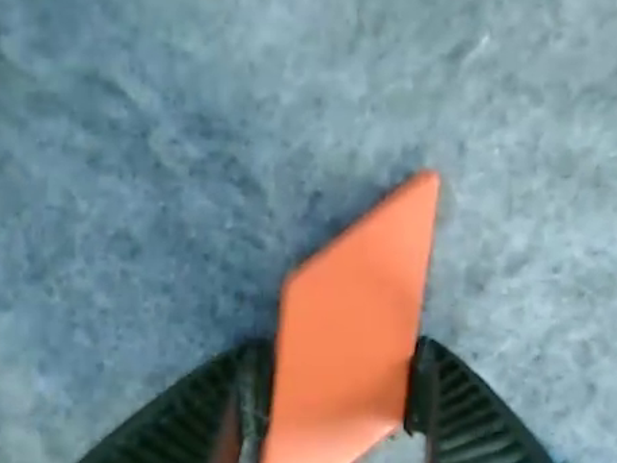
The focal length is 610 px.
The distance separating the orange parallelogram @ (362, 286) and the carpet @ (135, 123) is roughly 51 millimeters.
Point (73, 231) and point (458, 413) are 75 millimeters apart.
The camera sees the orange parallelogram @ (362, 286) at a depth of 109 millimeters.
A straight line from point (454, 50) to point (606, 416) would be 80 millimeters long.
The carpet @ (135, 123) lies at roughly 112 millimeters from the camera.
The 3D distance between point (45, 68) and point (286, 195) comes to 49 millimeters.
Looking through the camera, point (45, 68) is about 110 millimeters away.
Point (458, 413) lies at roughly 98 millimeters from the camera.
